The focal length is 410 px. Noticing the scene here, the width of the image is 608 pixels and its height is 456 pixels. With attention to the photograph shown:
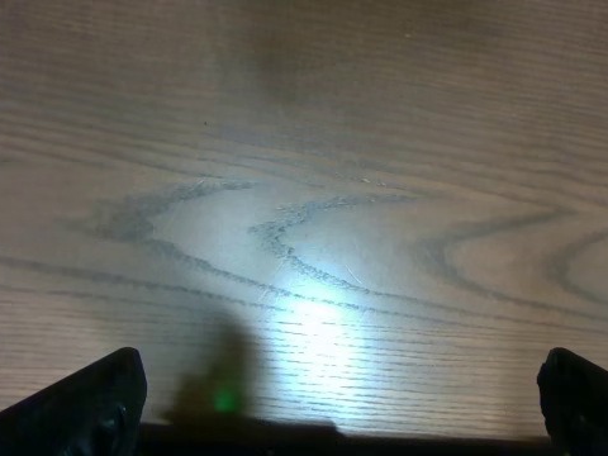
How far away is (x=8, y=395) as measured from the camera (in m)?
0.31

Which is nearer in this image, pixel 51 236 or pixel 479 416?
pixel 51 236

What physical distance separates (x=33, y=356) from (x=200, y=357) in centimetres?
11.3

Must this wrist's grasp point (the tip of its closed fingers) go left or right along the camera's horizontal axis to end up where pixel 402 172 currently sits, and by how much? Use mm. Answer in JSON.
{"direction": "right", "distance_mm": 58}

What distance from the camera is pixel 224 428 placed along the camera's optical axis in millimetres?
319

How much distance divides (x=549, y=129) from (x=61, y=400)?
29.2 cm

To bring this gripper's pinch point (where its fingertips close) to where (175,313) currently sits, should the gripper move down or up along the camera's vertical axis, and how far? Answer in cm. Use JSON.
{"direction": "down", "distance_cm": 2.5}

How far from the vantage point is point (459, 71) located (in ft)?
0.82

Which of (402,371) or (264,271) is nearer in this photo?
(264,271)

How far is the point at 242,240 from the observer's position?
27.7cm

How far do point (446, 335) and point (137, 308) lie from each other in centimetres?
22.2

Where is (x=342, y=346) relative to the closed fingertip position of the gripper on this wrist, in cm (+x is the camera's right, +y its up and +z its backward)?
(2.2, -5.3, -20.7)

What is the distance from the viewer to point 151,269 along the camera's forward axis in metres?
0.28

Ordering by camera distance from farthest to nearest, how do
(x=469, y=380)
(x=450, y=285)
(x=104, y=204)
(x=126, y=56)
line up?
(x=469, y=380) → (x=450, y=285) → (x=104, y=204) → (x=126, y=56)

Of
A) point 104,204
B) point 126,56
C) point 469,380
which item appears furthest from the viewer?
point 469,380

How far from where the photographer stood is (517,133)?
26.0 centimetres

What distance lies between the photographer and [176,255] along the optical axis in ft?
0.91

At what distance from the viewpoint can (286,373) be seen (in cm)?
30.7

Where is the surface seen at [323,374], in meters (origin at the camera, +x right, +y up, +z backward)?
(0.015, -0.110, -0.308)

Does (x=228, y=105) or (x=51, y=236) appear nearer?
(x=228, y=105)

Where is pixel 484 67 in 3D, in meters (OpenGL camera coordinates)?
(0.113, 0.101, -0.248)

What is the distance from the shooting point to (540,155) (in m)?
0.26

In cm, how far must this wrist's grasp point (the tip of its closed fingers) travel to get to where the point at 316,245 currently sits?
18.5

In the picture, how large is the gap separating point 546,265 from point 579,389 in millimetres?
250

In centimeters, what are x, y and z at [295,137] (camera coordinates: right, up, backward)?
(-0.5, 5.7, -25.9)

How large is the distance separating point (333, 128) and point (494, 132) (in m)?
0.11

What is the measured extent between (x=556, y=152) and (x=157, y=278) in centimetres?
28.2
